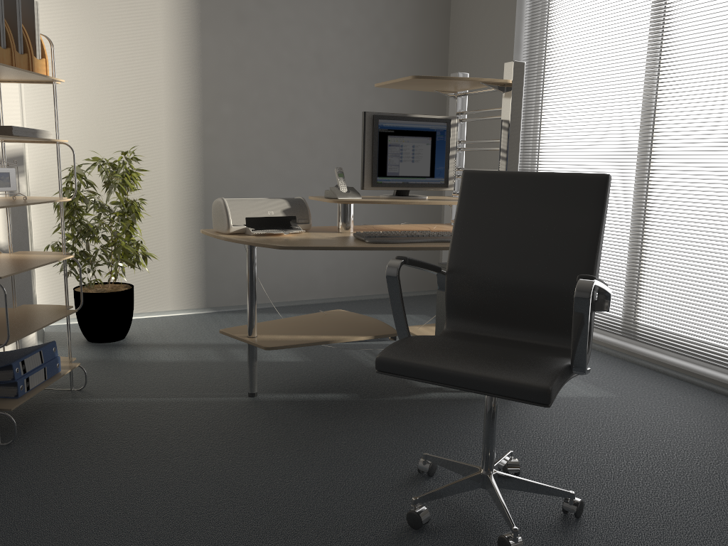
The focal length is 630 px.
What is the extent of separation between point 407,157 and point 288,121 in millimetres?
1641

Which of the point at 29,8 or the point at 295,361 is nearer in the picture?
the point at 29,8

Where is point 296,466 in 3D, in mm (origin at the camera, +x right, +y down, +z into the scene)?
(-238, 683, 2232)

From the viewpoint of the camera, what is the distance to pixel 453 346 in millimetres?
1814

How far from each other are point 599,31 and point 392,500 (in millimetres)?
3062

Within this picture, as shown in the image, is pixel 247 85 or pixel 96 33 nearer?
pixel 96 33

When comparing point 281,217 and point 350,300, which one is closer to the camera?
point 281,217

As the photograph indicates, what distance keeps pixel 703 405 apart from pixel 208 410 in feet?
7.34

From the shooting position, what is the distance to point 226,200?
9.37 ft

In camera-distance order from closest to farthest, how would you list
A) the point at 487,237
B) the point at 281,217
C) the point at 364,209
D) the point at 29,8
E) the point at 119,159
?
the point at 487,237 < the point at 29,8 < the point at 281,217 < the point at 119,159 < the point at 364,209

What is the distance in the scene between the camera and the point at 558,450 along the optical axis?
94.6 inches

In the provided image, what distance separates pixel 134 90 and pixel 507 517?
347cm

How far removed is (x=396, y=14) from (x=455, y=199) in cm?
218

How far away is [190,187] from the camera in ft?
14.1

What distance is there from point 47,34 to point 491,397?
345 cm

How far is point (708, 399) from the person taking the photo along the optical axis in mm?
2983

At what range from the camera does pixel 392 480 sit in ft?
7.04

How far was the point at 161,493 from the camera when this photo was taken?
203 centimetres

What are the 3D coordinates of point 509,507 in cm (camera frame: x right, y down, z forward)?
(46, 74, 199)

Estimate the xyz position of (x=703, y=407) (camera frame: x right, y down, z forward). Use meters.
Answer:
(1.55, 0.61, 2.87)

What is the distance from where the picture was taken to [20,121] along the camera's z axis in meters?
3.11

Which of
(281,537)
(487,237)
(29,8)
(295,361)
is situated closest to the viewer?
(281,537)

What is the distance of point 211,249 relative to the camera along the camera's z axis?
4.42 meters
